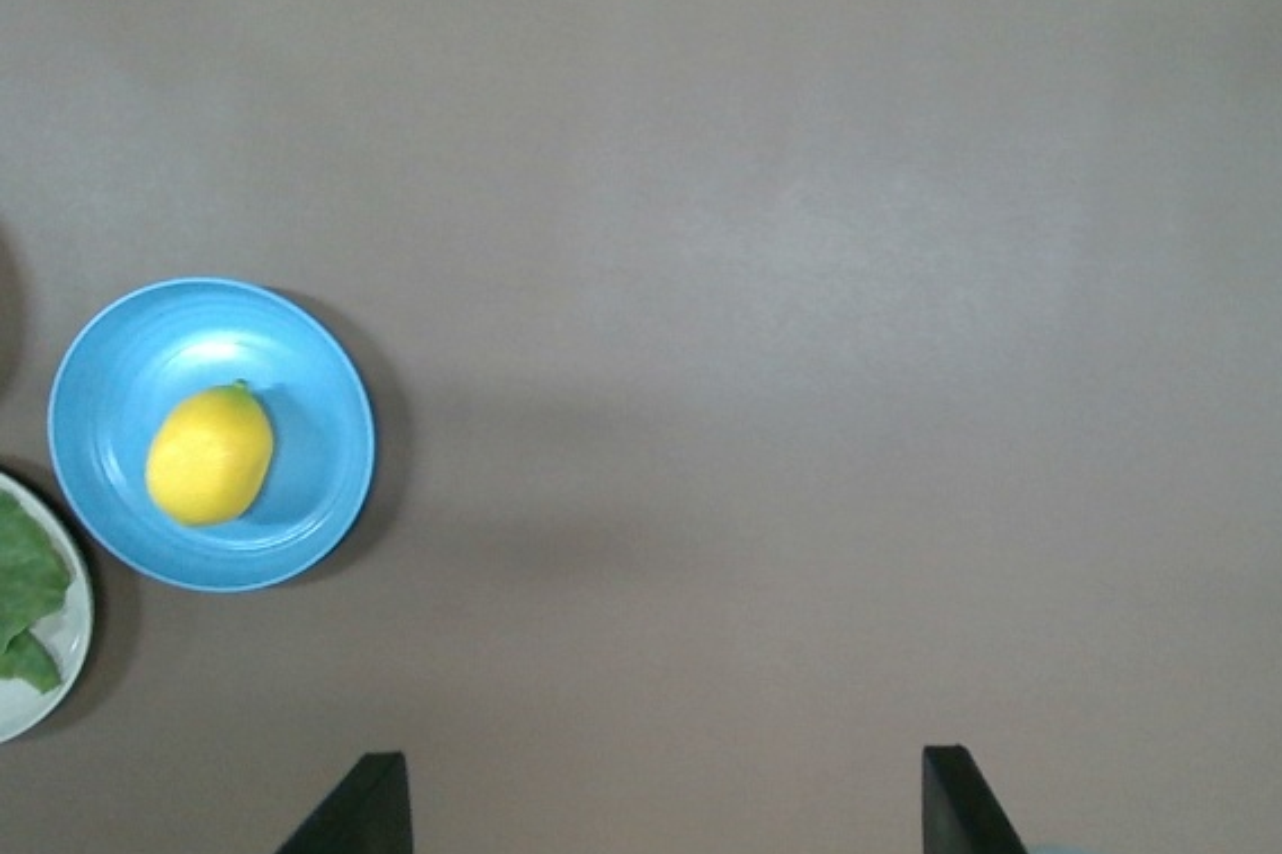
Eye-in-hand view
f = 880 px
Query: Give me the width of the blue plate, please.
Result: About 19.8 cm.
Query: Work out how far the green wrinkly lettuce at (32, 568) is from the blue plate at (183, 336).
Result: About 18.2 cm.
